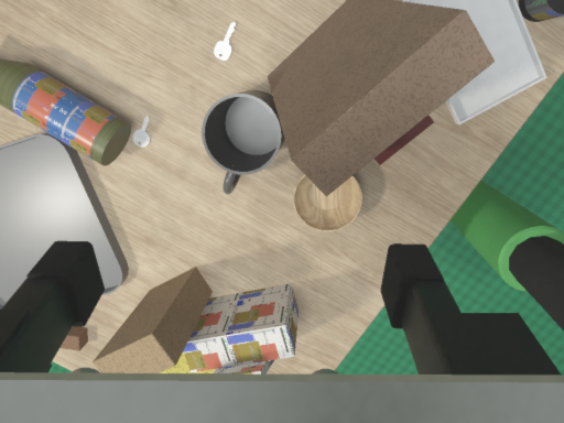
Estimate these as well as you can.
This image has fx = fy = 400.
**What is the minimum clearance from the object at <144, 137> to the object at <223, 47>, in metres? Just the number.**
0.114

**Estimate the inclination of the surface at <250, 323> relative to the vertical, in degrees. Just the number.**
0

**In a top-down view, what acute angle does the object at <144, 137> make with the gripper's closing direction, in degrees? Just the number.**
87

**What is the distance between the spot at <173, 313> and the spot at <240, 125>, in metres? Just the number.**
0.238

